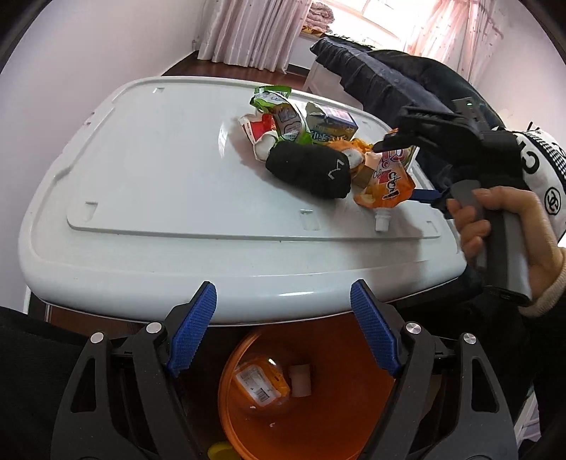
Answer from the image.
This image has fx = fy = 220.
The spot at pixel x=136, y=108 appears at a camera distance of 10 in.
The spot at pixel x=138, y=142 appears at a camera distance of 8 in.
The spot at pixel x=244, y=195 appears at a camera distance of 9 in.
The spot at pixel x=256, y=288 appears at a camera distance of 6 in.
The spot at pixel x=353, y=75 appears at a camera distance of 26 in.
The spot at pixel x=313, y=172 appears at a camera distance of 8 in.
